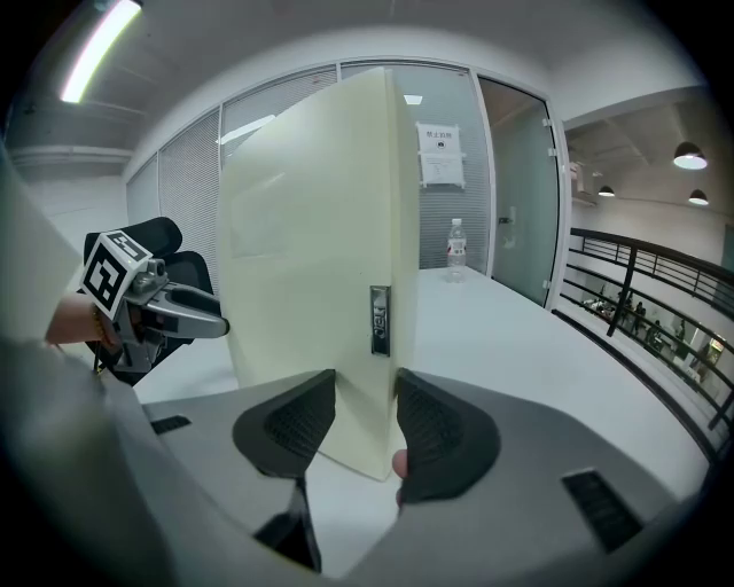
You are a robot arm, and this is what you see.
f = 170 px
What's the z-distance of the small dark label located at (381, 321) from the camera in millimeters?
101 millimeters
Which of the two, the spot at (282, 306) or the white paper notice located at (442, 155), is further from the camera?
the white paper notice located at (442, 155)
At what distance from the camera does the pale cream flat box located at (310, 265) appear in millimeters?
112 millimeters
How far does the spot at (423, 138) lie from the point of view of this shot in millimeters?
970 millimeters
